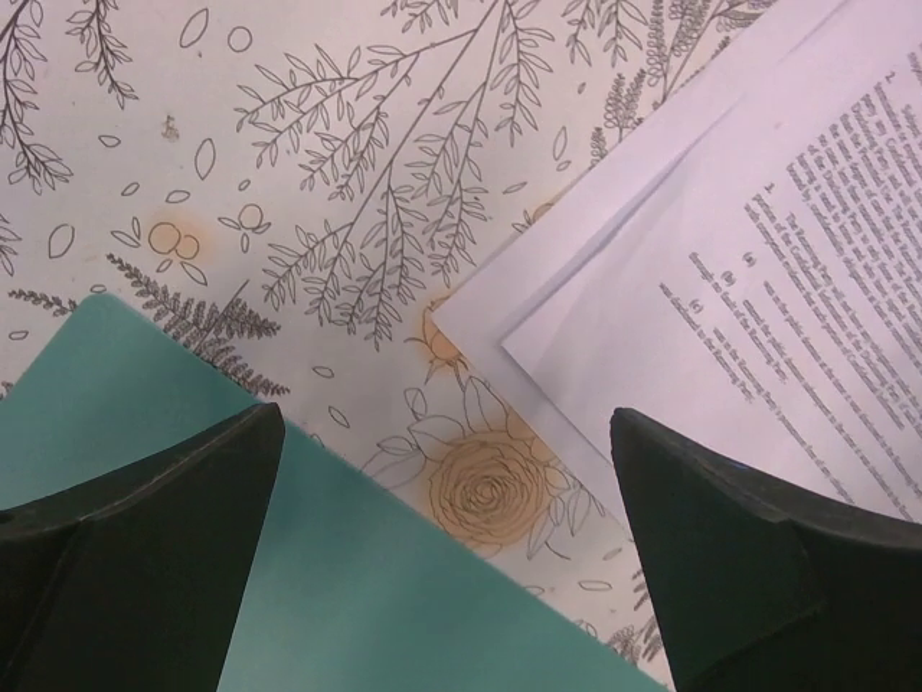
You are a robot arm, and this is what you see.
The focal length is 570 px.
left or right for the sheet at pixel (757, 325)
right

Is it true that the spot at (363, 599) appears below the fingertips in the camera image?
yes

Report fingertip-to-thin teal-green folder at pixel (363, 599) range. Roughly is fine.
83 mm

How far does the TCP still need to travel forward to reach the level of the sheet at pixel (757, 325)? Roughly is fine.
44 mm

